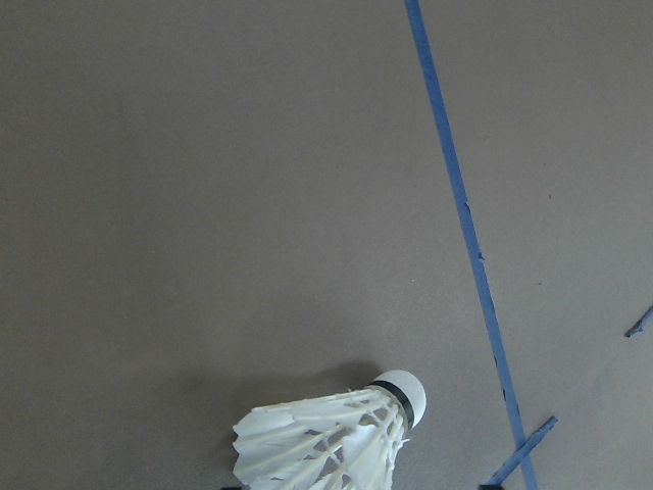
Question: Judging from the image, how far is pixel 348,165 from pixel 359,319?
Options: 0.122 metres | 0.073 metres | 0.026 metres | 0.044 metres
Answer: 0.073 metres

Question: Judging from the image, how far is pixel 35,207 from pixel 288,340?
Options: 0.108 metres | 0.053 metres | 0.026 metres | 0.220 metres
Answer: 0.108 metres

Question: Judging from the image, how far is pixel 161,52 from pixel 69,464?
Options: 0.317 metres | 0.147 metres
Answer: 0.147 metres

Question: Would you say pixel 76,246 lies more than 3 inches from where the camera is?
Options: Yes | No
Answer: Yes

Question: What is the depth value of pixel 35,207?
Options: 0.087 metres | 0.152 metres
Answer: 0.152 metres

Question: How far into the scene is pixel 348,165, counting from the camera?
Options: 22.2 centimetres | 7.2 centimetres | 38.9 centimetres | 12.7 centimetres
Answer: 22.2 centimetres

